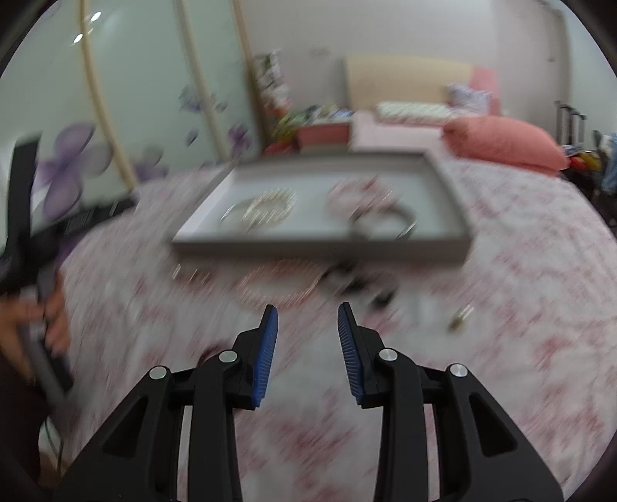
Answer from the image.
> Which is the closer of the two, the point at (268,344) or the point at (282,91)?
The point at (268,344)
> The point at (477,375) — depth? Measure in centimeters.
~11.8 cm
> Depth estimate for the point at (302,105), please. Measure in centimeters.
~198.1 cm
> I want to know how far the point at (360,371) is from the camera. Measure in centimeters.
~7.3 cm
